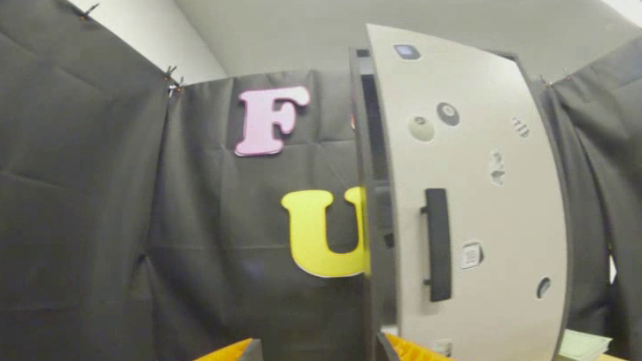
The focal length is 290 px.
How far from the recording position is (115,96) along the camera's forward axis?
0.783 meters

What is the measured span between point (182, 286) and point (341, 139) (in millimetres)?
809

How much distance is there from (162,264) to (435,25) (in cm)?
255.3

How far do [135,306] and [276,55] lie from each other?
251.6 centimetres

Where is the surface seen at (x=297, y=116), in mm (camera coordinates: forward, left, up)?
(1072, 92, 284)

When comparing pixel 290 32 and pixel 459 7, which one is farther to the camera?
pixel 290 32

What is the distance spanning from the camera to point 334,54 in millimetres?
2386

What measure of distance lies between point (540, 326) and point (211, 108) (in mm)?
1319

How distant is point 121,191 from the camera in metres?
0.768

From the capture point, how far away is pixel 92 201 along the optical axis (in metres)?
0.646

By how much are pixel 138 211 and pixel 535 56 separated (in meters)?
3.094

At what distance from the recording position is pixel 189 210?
89.5 centimetres

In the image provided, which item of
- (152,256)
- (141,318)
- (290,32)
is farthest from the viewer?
(290,32)

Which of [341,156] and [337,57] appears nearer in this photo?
[341,156]

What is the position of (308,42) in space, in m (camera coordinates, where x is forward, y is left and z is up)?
(2.247, 0.107, 1.402)

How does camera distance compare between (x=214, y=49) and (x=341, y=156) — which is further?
(x=214, y=49)

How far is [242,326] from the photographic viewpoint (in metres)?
0.773

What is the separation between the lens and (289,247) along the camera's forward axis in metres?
0.858

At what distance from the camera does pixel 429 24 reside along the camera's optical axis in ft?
6.193

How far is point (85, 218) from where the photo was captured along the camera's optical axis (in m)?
0.606

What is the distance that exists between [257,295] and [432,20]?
243.0 cm

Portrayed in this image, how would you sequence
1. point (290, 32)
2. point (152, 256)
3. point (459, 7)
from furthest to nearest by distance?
point (290, 32)
point (459, 7)
point (152, 256)

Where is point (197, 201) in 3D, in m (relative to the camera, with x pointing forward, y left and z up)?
(0.917, 0.428, -0.078)
